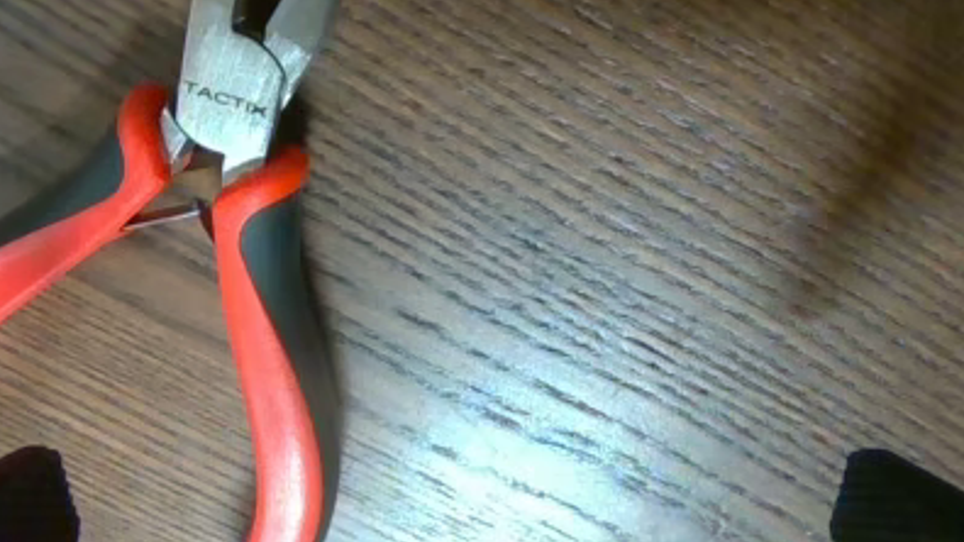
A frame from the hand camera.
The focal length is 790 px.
> I'm the arm. In my wrist camera, how far is the handle located at 57,228 above or below where I'm pointing?
a: 1.0 in down
b: 1.0 in up
b
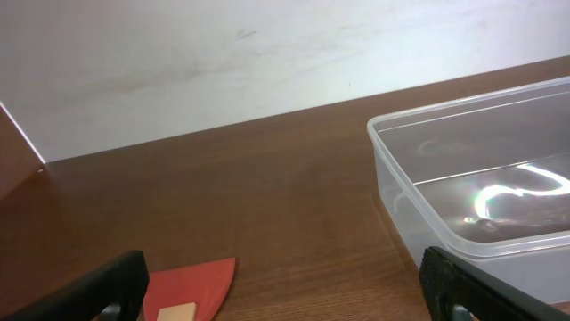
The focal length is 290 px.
> I'm the arm. In my wrist camera, how far is the orange scraper above or below where I'm pointing?
a: 6.4 in up
b: 6.4 in down
b
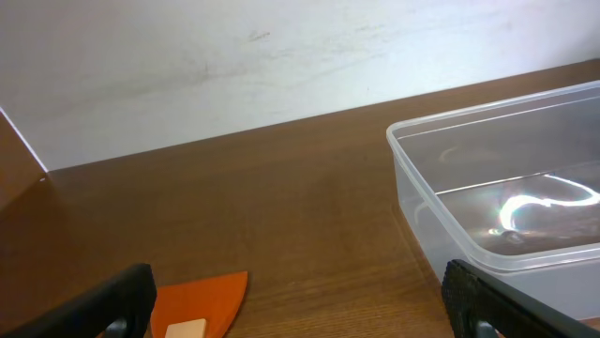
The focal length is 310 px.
> I'm the arm. In my wrist camera, how far is the orange scraper above or below where I'm pointing?
a: 6.4 in up
b: 6.4 in down
b
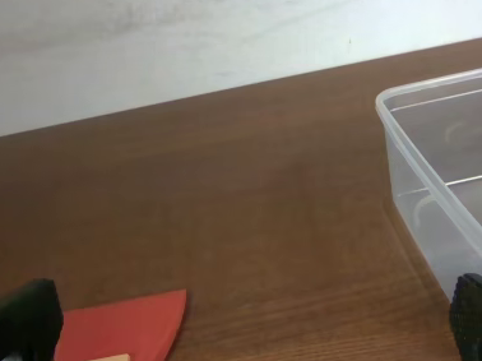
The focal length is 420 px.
> I'm the arm. In my wrist camera, how far is the orange scraper above or below where I'm pointing?
a: 6.4 in up
b: 6.4 in down
b
